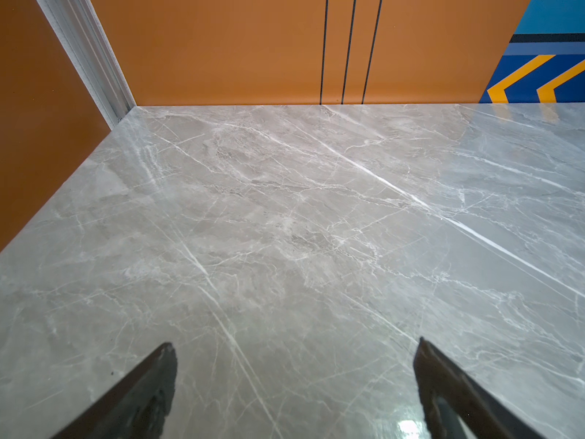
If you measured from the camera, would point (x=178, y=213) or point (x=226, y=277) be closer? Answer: Should be point (x=226, y=277).
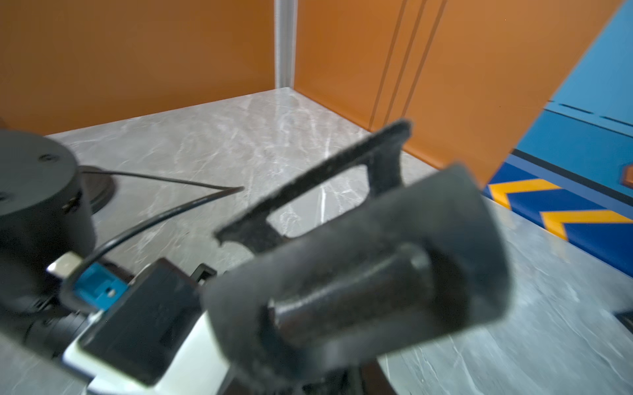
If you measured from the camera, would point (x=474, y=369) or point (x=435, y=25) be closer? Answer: Should be point (x=474, y=369).
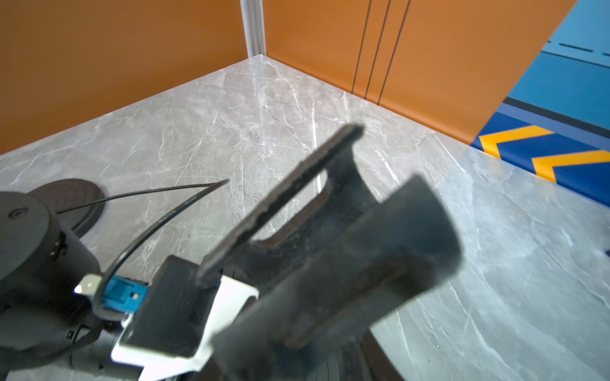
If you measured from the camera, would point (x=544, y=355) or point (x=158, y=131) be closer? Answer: Should be point (x=544, y=355).
